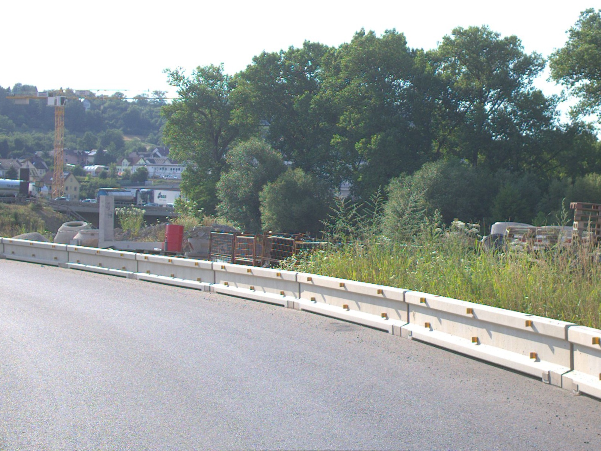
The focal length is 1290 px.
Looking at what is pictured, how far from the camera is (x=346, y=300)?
16.6m

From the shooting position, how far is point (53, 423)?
9.02 m

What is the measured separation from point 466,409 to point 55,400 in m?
3.19

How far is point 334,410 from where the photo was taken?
946cm

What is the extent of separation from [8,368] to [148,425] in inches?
143

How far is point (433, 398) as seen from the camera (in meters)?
9.96

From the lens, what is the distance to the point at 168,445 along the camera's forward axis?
27.0 feet

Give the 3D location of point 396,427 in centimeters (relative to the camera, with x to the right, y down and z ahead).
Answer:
(65, 136, 873)

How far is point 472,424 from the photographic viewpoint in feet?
29.0

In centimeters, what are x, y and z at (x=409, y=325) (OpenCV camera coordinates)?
(122, 111, 1441)

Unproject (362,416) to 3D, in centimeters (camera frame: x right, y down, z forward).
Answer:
(45, 138, 937)

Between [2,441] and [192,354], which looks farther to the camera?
[192,354]

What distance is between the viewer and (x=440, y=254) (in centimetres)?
1731

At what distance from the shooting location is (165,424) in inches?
351

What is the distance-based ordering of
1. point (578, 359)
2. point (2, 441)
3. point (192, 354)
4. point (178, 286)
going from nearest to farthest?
point (2, 441) < point (578, 359) < point (192, 354) < point (178, 286)

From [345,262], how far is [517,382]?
6868 mm

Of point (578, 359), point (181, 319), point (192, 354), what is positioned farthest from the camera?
point (181, 319)

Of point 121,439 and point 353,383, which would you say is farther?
point 353,383

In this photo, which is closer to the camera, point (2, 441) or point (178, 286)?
point (2, 441)

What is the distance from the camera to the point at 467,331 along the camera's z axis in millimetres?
12794

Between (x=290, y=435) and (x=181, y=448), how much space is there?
796 millimetres

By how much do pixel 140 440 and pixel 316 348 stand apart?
5.14 metres

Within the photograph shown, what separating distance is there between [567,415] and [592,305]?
2142 mm
